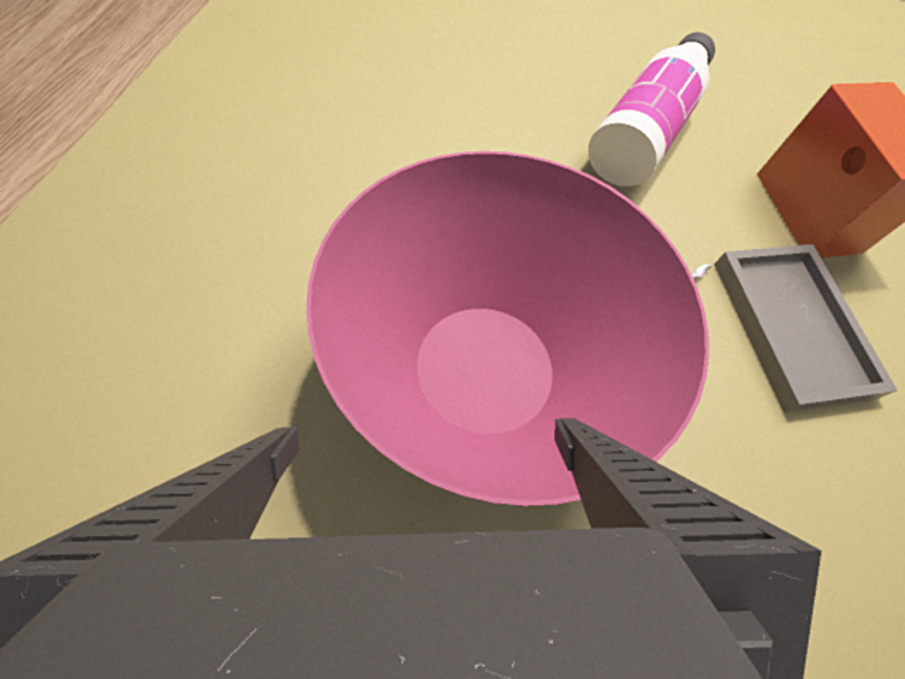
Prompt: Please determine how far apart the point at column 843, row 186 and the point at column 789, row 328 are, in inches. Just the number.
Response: 3.8

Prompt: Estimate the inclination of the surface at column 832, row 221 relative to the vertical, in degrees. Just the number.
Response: 0

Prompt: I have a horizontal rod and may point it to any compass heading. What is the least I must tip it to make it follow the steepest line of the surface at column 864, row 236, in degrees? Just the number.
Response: 90

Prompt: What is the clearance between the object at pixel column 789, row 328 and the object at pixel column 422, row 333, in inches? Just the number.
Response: 4.0

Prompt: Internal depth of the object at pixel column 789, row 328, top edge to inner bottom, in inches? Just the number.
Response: 0.3

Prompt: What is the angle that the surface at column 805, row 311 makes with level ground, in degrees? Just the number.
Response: 0

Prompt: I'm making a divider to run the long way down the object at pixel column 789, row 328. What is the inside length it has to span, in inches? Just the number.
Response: 3.7

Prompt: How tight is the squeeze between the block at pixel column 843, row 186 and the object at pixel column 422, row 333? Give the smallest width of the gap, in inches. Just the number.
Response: 6.3

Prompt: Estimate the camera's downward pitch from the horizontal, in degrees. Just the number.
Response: 62

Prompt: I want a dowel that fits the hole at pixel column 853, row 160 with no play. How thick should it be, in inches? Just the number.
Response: 0.7

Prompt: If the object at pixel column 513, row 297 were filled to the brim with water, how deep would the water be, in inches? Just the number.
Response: 3.0

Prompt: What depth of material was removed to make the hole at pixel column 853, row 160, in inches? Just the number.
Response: 0.3

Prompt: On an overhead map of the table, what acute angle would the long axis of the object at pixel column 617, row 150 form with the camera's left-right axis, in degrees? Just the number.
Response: 57

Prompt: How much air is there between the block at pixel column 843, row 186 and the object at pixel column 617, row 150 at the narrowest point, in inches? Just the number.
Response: 2.6

